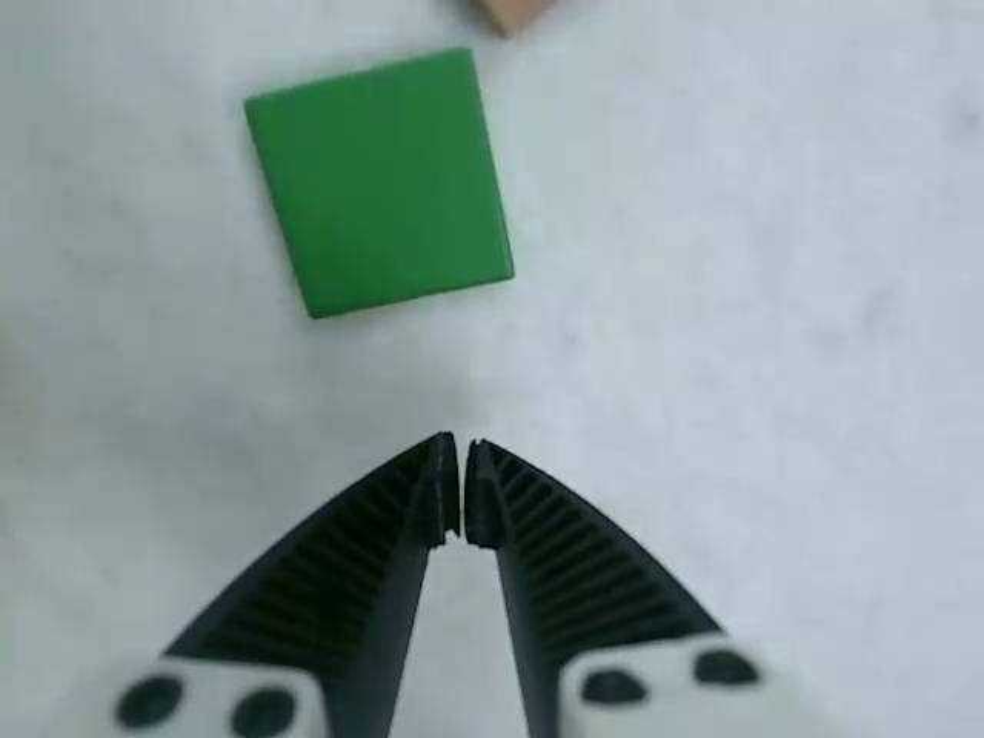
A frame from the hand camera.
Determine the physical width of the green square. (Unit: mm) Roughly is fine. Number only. 35
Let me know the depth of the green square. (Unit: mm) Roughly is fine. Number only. 108
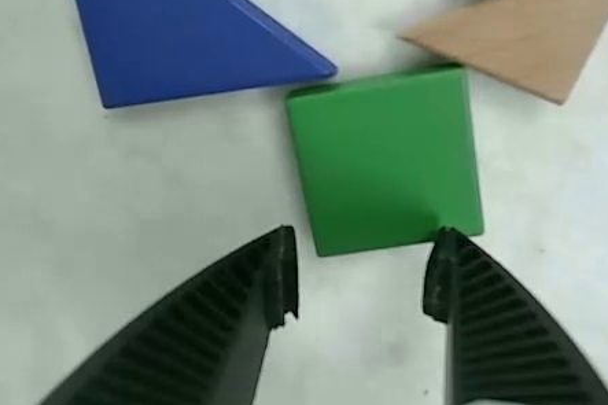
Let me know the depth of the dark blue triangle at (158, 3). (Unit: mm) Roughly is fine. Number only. 116
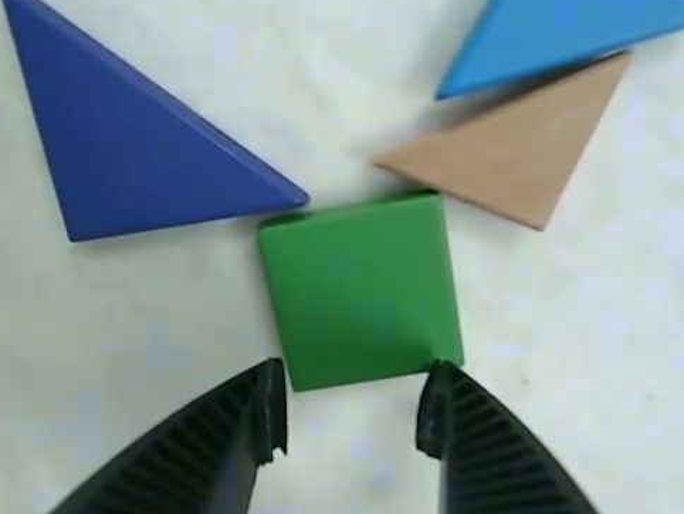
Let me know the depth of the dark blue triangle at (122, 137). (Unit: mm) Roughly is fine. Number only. 117
